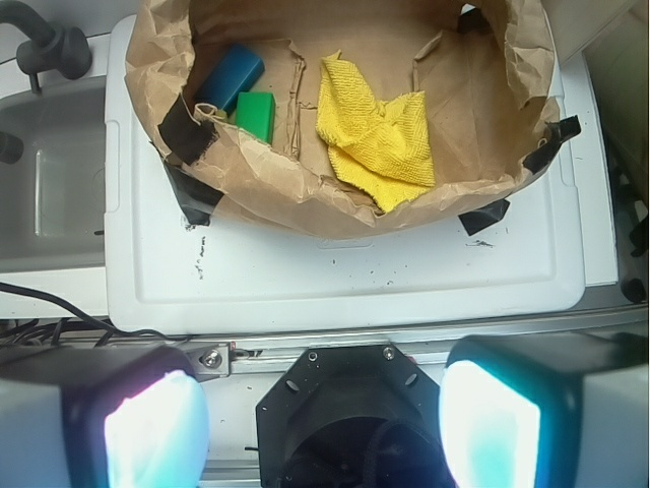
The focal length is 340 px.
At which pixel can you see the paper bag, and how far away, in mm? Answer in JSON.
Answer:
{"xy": [306, 208], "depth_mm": 165}

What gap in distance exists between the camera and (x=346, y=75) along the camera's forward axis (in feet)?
0.847

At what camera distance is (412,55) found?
0.943ft

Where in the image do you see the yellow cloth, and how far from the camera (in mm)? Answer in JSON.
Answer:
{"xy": [376, 137], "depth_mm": 260}

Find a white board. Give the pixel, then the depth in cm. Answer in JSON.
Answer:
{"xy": [355, 276], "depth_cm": 27.7}

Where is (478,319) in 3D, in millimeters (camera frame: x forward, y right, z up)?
(272, 140, -58)

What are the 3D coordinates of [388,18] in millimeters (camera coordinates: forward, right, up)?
(286, 71, 204)

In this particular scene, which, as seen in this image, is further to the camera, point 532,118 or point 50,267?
point 50,267

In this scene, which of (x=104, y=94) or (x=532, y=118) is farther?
(x=104, y=94)

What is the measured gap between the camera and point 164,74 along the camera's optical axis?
175mm

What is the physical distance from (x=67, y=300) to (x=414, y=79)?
361mm

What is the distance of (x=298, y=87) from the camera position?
11.38 inches

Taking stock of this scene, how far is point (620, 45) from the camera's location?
247mm

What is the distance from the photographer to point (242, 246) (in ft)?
0.925

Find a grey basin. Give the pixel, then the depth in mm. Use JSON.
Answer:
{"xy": [51, 183], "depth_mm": 335}

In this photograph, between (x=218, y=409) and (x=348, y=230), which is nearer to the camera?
(x=348, y=230)

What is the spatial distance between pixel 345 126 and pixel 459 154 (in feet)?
0.330

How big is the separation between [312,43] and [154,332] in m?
0.288

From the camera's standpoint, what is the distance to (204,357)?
272 mm

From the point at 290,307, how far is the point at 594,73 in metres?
0.356

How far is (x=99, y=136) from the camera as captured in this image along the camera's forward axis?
0.326 m
